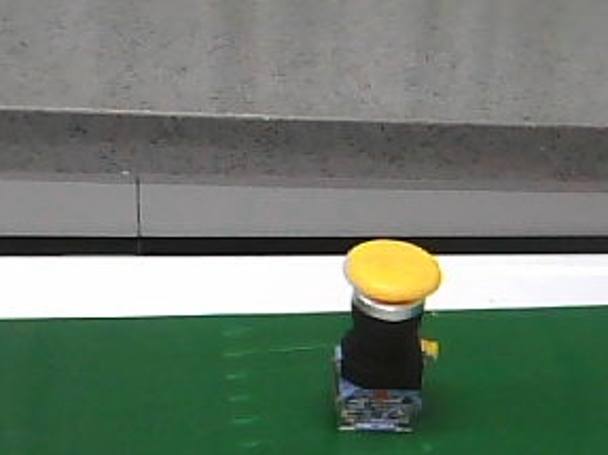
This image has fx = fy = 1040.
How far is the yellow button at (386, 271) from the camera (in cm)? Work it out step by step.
Actual size ≈ 3.6 cm
Edge pixels: (346, 271), (439, 271)
Size in pixels = 439 - 346 = 93 px
Depth = focal length × actual size / size in pixels = 1040 × 3.6 / 93 = 40.3 cm
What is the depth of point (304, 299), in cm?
62.7
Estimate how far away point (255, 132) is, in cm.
60.6
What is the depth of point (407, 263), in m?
0.401
